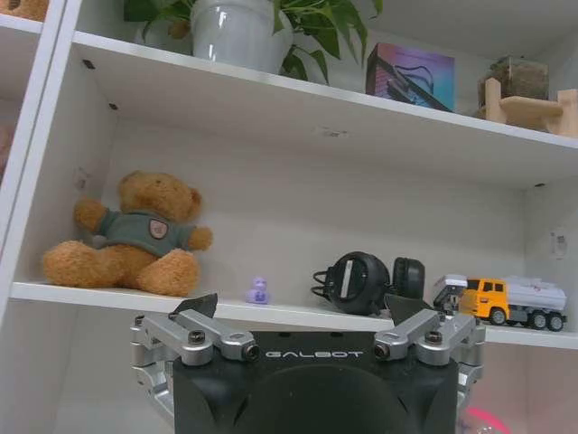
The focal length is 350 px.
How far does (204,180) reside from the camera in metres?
0.72

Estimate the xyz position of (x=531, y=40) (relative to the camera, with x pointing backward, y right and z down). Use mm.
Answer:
(-842, 593, -431)

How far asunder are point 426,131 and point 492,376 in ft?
1.85

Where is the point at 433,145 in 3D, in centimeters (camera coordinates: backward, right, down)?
(-67.0, 28.4, -14.2)

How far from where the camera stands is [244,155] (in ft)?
2.44

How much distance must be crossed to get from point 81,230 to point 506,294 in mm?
779

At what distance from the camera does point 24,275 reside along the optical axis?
0.45 m

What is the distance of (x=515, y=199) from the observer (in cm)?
85.7

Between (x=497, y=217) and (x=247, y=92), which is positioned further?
(x=497, y=217)

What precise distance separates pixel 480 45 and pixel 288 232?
0.68m

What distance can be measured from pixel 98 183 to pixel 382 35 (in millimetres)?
725

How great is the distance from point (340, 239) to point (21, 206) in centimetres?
55.5

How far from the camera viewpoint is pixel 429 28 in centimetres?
83.4

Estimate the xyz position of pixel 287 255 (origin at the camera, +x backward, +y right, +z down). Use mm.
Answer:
(-732, 7, 74)

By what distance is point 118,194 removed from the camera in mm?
631

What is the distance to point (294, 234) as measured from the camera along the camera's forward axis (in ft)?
2.43

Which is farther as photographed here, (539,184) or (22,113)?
(539,184)

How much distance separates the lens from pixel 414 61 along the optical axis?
0.66 meters

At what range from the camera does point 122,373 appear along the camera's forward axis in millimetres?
639

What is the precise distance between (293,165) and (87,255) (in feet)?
1.44

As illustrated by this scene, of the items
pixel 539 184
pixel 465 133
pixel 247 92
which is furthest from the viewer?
pixel 539 184

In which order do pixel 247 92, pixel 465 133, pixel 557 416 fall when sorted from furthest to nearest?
pixel 557 416
pixel 465 133
pixel 247 92

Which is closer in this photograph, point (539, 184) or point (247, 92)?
point (247, 92)
